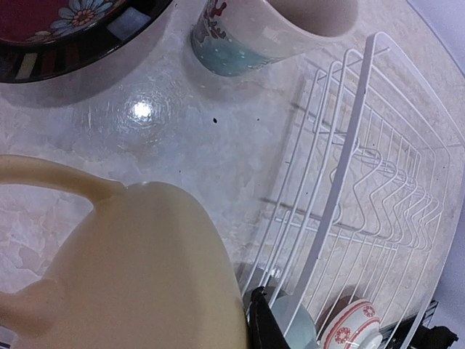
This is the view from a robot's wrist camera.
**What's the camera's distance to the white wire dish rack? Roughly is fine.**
0.34 m

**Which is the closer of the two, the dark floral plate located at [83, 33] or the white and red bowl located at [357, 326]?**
The dark floral plate

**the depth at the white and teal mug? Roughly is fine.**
0.16 m

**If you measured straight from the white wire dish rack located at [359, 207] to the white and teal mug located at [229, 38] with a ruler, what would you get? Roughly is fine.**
0.29 m

